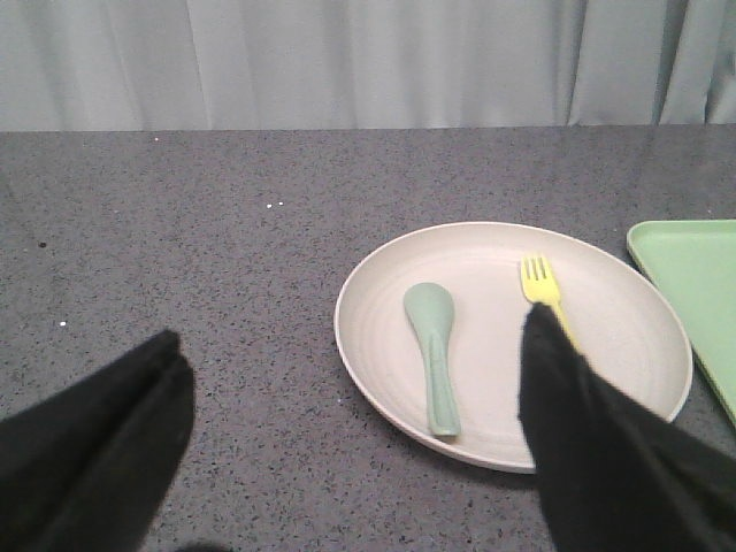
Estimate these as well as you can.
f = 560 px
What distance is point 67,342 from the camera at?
It's 41.0 cm away.
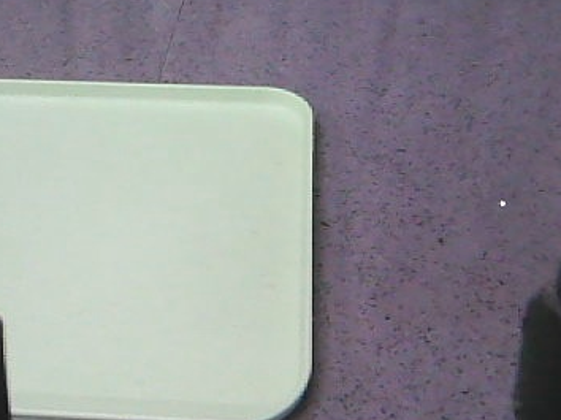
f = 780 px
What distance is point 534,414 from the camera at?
It's 11.3 cm away.
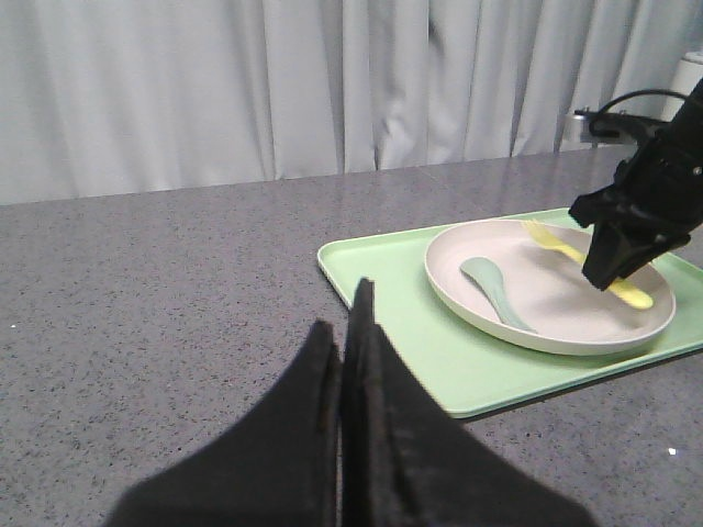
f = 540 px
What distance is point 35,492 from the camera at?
It's 32.0 cm away.
